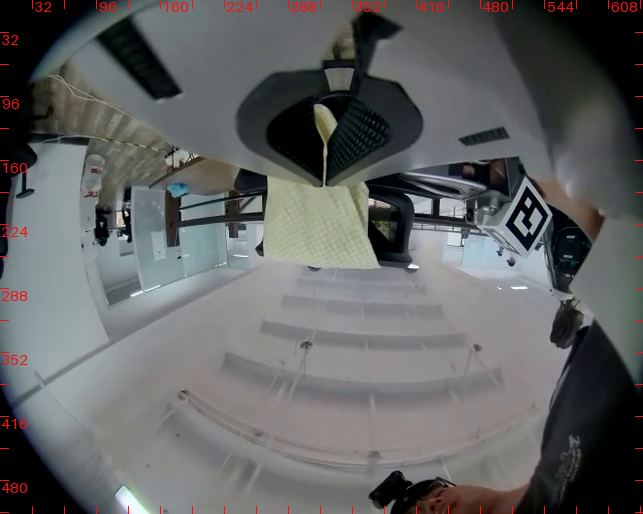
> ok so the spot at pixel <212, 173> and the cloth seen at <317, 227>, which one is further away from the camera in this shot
spot at pixel <212, 173>
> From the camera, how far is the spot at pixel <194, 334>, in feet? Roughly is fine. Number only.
6
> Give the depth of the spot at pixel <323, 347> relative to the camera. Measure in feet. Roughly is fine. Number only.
10
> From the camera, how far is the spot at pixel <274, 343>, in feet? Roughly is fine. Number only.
10
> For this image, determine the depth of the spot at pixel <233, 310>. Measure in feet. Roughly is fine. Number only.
10
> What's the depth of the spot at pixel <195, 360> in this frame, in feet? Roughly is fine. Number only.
6
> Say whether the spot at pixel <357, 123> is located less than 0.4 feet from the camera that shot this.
yes
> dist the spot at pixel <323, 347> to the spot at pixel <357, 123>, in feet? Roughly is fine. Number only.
12
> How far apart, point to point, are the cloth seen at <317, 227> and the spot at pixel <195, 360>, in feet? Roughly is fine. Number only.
10
